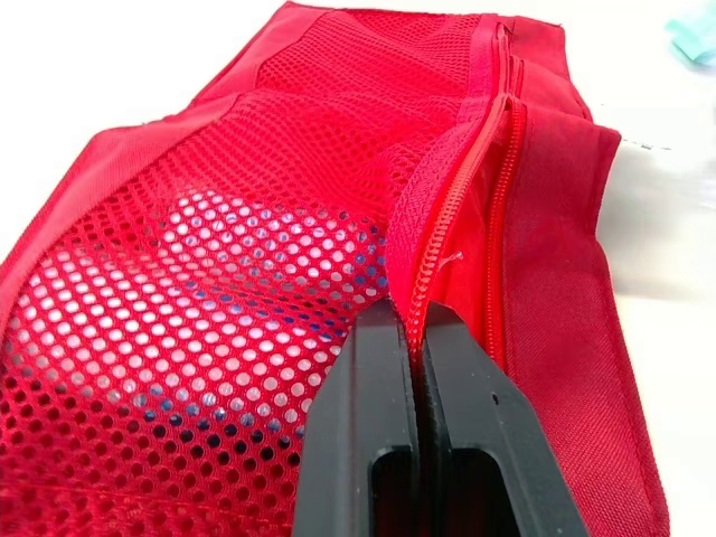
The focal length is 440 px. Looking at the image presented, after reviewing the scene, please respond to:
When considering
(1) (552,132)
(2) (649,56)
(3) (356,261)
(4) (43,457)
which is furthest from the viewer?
(2) (649,56)

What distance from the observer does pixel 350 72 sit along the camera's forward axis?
18.7 centimetres

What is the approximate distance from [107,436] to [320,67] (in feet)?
0.529

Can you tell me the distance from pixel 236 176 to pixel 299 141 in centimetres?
2.5

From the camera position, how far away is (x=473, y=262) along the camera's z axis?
124mm

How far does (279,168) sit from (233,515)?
0.096 m

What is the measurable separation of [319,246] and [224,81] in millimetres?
116

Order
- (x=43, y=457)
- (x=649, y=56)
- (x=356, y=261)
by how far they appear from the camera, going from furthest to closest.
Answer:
1. (x=649, y=56)
2. (x=356, y=261)
3. (x=43, y=457)

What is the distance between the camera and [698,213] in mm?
163

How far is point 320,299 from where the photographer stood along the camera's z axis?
0.112 meters

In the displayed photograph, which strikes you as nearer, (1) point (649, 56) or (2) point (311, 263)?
(2) point (311, 263)

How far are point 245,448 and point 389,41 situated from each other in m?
0.179

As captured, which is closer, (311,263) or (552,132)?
(311,263)

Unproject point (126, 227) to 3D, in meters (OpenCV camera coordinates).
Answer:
(-0.067, -0.012, 0.125)

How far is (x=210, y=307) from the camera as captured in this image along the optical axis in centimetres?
10.6

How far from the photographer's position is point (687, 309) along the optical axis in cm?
13.2

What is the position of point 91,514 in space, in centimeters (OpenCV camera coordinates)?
(-5.2, 4.7, 8.3)

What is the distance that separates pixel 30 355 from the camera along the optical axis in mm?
98

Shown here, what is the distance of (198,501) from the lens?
83 millimetres

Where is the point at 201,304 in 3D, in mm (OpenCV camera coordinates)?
(-38, 9, 107)

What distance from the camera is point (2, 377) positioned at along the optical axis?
9.6 cm

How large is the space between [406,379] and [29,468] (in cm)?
7.9

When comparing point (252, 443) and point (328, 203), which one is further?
point (328, 203)
